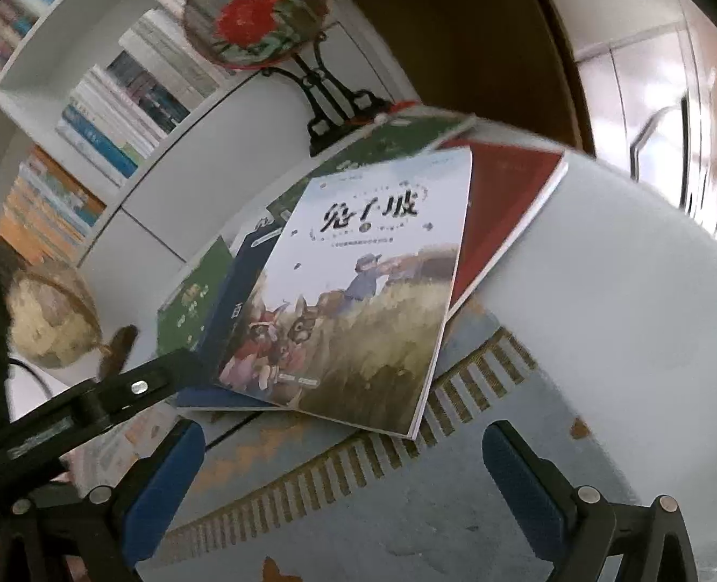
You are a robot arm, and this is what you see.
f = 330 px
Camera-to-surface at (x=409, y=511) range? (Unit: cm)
Around 13.0 centimeters
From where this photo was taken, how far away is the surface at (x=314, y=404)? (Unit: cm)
Around 17.6 centimeters
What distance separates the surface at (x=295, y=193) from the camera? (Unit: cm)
Around 39.3 centimeters
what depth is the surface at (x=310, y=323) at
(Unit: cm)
Around 21.7 centimeters
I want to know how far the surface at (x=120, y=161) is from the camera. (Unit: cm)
Around 45.3 centimeters
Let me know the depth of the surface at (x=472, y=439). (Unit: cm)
Around 13.8 centimeters
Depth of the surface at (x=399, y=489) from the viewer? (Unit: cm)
Around 14.1 centimeters
